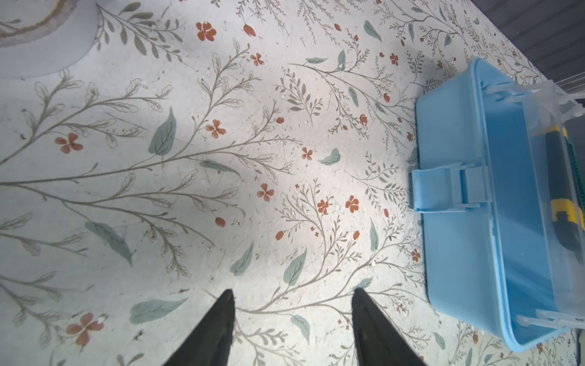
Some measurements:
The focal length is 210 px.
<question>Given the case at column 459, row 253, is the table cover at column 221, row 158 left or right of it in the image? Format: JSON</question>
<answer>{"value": "left"}</answer>
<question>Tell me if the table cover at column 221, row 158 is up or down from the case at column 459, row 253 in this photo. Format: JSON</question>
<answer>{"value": "up"}</answer>
